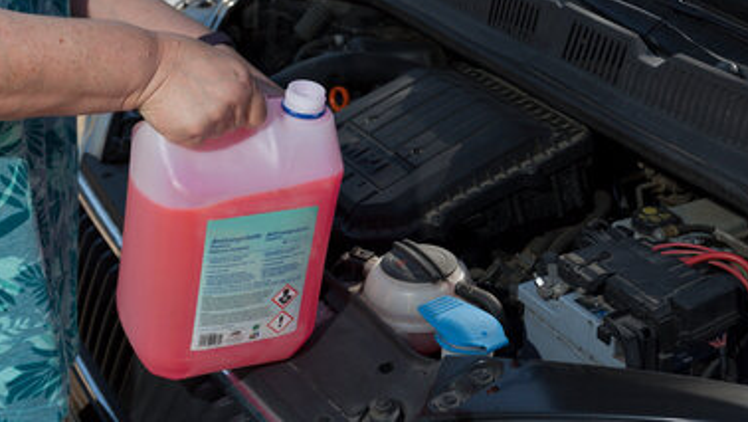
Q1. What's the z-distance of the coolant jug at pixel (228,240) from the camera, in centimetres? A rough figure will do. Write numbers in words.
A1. one hundred thirty-eight centimetres

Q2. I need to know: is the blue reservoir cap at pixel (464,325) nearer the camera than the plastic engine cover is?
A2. yes

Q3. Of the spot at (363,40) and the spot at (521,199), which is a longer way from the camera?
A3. the spot at (363,40)

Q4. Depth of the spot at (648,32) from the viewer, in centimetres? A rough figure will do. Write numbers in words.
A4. one hundred sixty-eight centimetres

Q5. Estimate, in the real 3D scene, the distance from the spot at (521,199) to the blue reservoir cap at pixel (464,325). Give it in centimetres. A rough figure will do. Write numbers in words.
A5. thirty centimetres

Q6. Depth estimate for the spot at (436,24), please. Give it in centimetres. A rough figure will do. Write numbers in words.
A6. one hundred eighty-seven centimetres

